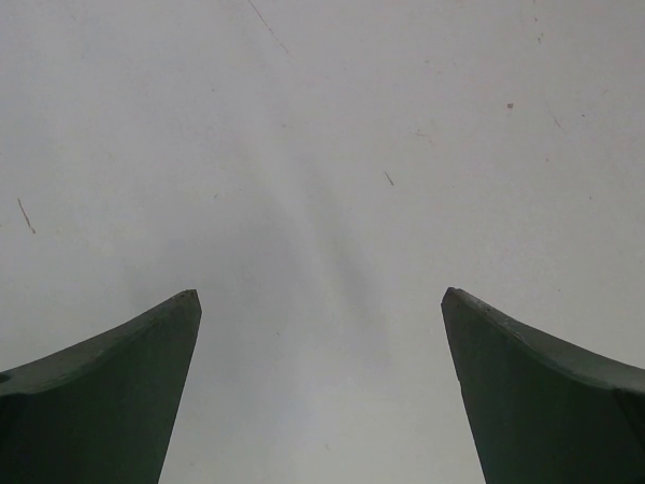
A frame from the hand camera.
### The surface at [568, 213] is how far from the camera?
30.3 cm.

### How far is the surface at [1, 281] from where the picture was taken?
27.1 cm.

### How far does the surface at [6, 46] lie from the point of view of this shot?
29.0 cm.

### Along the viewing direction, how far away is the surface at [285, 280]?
28.4 cm.

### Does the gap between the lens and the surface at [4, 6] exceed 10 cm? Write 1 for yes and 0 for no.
1

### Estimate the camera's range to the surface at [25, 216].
27.7 cm.

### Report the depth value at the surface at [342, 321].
28.3 cm.

